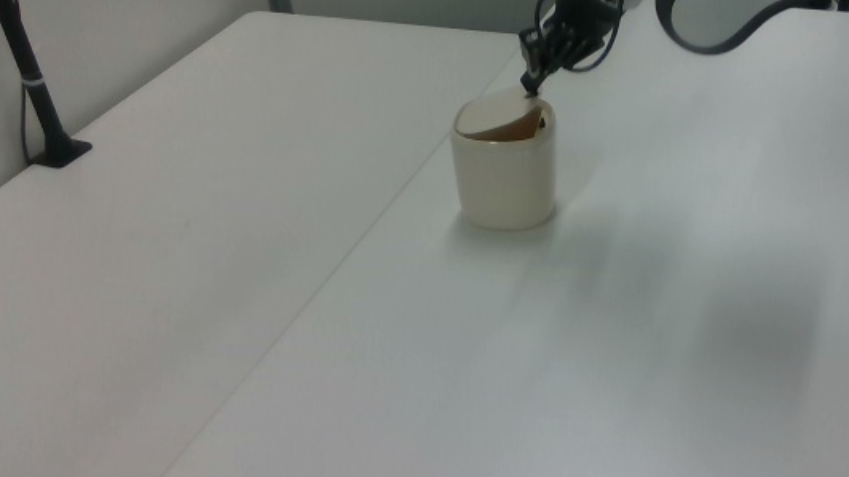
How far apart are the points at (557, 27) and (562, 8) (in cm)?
2.2
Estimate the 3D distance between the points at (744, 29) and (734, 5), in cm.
2.8
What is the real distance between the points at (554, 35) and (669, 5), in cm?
19.5
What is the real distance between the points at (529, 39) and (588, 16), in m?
0.075
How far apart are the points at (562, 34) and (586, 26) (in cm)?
3.7
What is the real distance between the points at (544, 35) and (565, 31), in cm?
2.4
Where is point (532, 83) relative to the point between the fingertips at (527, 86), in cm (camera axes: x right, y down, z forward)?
0.5, -0.1, -1.7
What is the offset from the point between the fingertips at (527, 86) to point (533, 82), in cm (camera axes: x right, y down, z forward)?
0.7, -0.2, -2.0
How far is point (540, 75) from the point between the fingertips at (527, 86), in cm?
3.5
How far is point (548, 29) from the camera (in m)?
1.108
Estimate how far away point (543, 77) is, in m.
1.183
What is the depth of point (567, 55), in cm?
115.3
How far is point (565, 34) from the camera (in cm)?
111.3
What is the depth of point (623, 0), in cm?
104.5
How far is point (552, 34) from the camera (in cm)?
110.2
